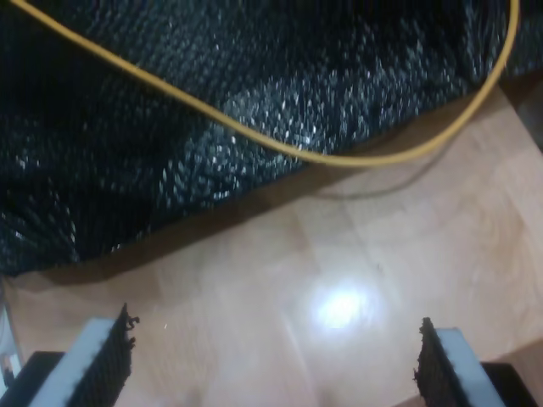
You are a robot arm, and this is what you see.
Guess how far the point at [495, 140] is from the lens. Measure in m. -> 0.423
For this image, determine the depth of the point at [363, 90]. Measure in m. -> 0.390
Compute the depth of the point at [277, 98] in camera coordinates. Measure in m. -> 0.390
Give me the range from the camera to the point at [465, 209]. Measure in m. -> 0.410
Tell me how far into the scene the point at [182, 41] sits, measured from the camera. Measure in m. -> 0.410
Could you estimate how far the point at [122, 88] is from the camera (m)? -> 0.391
